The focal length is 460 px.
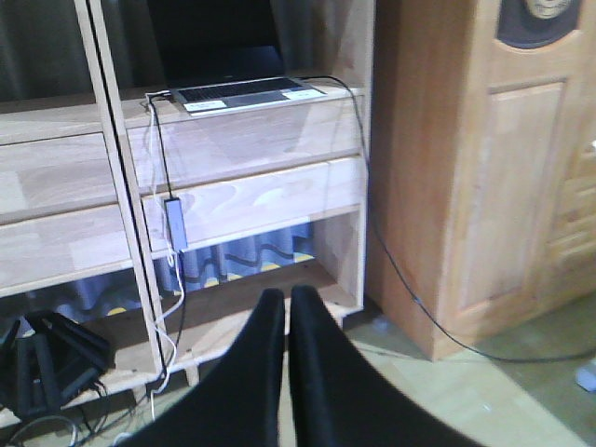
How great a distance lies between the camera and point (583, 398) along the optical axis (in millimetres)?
1216

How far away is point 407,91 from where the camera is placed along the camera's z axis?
1166 mm

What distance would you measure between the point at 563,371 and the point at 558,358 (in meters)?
0.05

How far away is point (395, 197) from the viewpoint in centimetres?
132.1

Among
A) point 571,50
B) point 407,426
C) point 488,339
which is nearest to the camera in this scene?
point 407,426

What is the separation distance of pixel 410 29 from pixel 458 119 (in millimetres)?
253

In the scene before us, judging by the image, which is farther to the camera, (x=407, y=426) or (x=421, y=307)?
(x=421, y=307)

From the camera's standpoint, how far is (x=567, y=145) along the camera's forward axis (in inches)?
48.52

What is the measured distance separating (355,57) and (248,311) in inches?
31.06

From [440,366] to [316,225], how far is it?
0.57 meters

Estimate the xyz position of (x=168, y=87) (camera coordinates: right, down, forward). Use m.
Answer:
(-0.279, -0.274, 1.082)

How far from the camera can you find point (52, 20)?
110.4 centimetres

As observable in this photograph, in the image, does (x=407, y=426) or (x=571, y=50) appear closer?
(x=407, y=426)

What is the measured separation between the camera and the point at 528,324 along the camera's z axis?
1.48 m

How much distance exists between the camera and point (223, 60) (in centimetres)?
113.3

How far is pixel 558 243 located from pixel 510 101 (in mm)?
561

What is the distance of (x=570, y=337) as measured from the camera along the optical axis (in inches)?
55.99

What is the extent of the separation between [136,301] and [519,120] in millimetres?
1206

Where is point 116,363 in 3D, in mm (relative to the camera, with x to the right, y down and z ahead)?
(-449, 420, 1223)

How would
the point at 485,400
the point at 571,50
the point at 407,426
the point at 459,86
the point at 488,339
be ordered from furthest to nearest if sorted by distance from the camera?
the point at 488,339 > the point at 485,400 > the point at 571,50 > the point at 459,86 > the point at 407,426

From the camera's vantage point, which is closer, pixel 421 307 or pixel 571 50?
pixel 571 50

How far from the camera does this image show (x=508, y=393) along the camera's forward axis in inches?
48.83

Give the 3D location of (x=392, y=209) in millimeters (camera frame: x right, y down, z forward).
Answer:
(307, 14, 1348)
